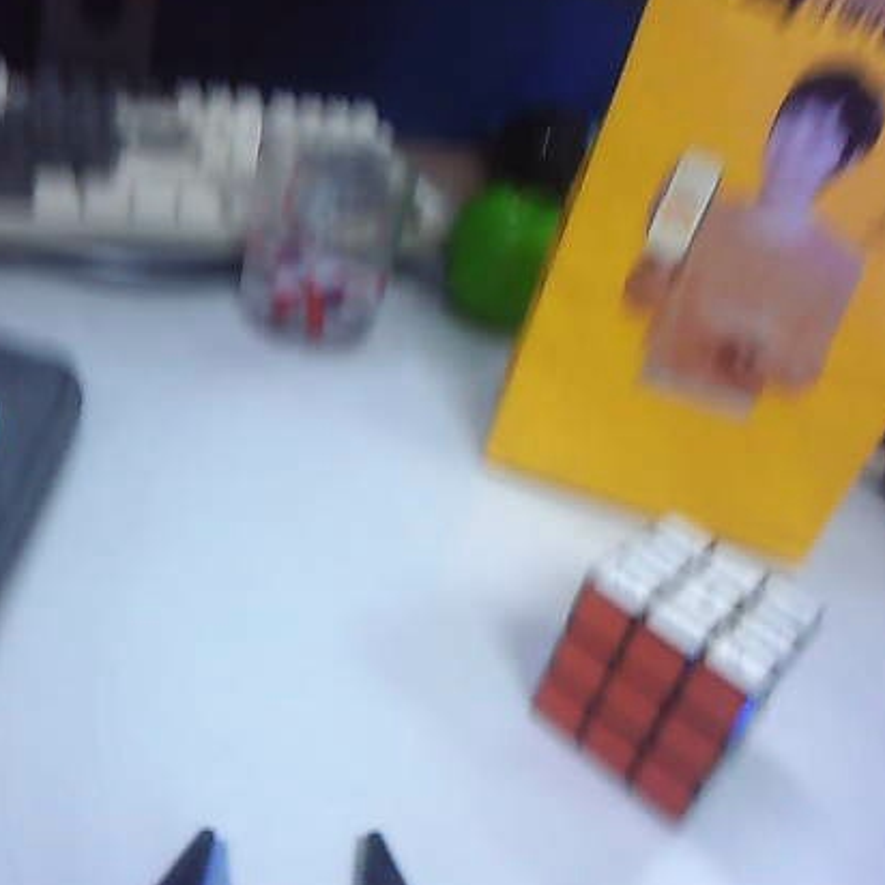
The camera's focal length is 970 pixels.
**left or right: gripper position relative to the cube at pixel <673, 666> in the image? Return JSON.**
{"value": "left"}

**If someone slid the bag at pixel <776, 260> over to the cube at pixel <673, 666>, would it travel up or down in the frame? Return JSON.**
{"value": "down"}

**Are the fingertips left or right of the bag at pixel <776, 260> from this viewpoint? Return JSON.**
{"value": "left"}

